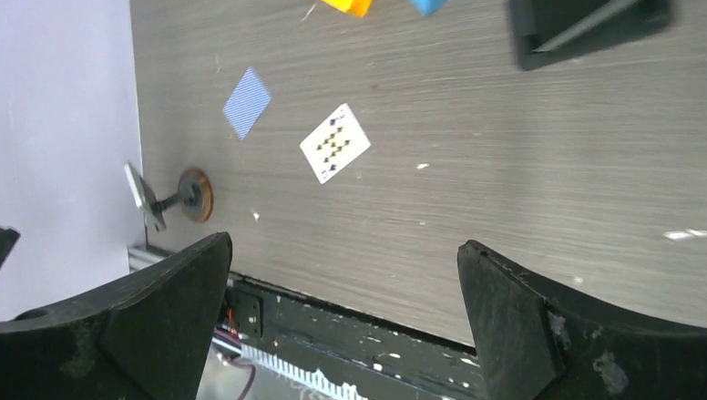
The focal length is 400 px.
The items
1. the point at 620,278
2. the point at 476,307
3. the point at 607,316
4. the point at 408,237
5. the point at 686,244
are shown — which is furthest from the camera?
the point at 408,237

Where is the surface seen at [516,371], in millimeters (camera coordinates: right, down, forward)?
(40, 42, 97)

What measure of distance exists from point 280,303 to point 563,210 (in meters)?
0.403

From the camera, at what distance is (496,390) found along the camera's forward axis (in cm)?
11.0

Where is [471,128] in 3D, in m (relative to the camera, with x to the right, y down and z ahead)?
(0.118, -0.072, 0.394)

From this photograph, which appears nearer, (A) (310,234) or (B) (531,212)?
(B) (531,212)

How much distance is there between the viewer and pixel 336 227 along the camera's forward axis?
507 millimetres

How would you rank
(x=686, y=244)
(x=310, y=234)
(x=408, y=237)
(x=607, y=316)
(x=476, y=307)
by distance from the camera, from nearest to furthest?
1. (x=607, y=316)
2. (x=476, y=307)
3. (x=686, y=244)
4. (x=408, y=237)
5. (x=310, y=234)

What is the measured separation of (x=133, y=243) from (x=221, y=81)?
464mm

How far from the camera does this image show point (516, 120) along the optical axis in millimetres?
370

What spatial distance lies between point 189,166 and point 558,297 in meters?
0.672

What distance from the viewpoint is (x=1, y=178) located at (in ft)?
2.115

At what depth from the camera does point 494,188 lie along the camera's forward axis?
390 mm

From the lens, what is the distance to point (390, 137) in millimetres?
446

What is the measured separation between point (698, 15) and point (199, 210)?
643 millimetres

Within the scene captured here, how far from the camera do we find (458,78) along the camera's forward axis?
0.394 meters

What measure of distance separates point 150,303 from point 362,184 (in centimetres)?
39.2

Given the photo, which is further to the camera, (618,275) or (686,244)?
(618,275)

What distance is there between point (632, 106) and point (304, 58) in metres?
0.356

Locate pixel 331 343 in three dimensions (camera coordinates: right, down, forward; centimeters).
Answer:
(-3.1, 19.6, 53.9)

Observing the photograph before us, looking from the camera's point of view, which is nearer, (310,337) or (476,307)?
(476,307)

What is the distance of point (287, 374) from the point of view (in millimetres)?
595

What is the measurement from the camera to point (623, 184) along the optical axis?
329 millimetres
